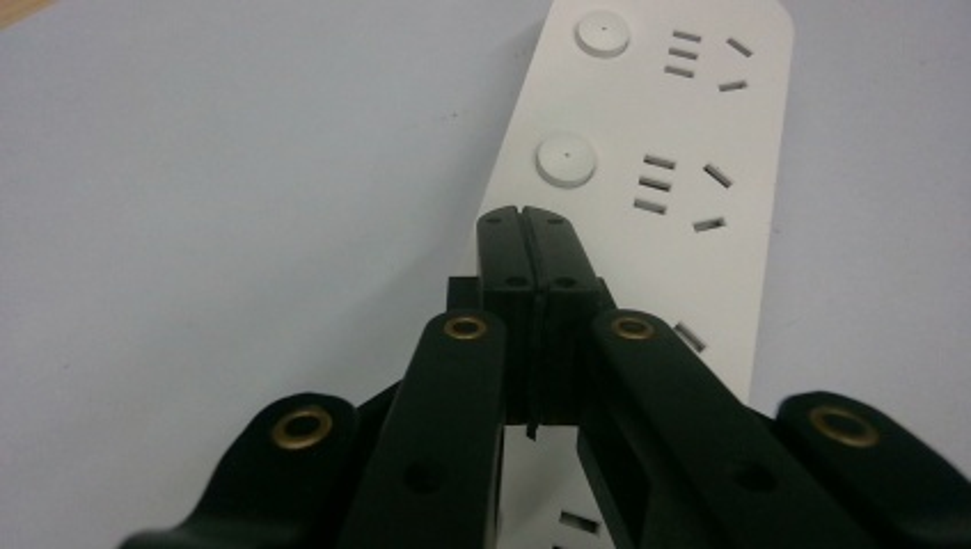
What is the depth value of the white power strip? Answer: 5.1 inches
